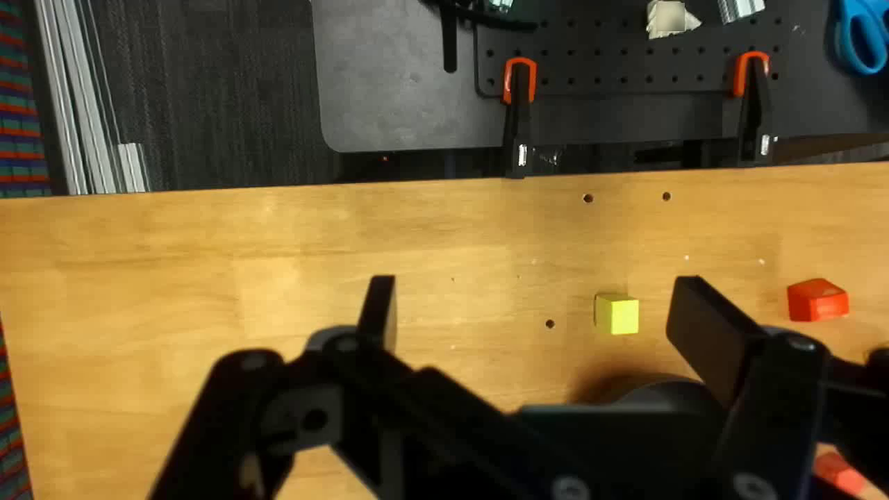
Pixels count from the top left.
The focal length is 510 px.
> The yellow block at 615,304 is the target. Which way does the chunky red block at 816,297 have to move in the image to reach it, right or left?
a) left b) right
a)
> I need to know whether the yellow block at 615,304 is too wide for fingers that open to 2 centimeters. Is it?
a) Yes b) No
a)
